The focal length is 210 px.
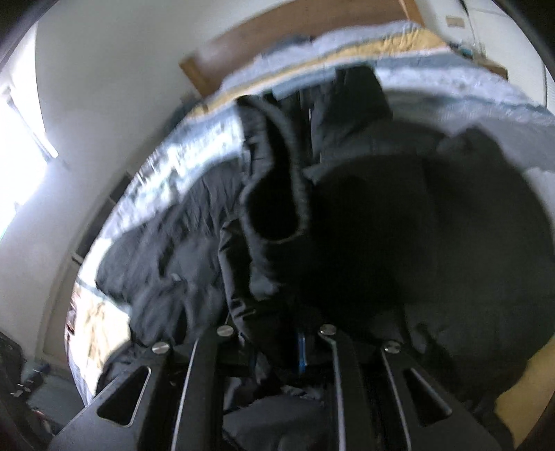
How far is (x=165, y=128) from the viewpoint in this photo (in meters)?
1.60

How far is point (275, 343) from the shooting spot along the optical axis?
0.09 m

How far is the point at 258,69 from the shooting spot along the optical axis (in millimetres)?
1042

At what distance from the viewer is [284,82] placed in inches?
31.90

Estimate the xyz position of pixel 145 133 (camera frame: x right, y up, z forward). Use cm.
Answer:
(-113.9, 88.5, 147.2)

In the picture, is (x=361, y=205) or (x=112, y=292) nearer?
(x=361, y=205)

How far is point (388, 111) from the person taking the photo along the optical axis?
26.2 cm

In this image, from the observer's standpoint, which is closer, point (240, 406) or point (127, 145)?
point (240, 406)

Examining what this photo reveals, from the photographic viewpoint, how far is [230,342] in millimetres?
75

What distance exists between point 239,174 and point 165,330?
0.23 metres

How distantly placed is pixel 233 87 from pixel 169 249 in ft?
4.25

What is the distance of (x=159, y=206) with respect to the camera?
544mm

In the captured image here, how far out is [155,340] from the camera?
0.18 m

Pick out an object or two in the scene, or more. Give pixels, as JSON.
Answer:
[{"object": "black jacket", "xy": [264, 250]}]

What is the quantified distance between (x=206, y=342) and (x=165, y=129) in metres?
2.04

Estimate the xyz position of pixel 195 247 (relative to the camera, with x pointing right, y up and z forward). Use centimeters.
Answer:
(-10.6, -1.8, 27.0)

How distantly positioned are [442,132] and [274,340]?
0.840 feet

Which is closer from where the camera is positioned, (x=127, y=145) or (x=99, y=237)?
(x=99, y=237)
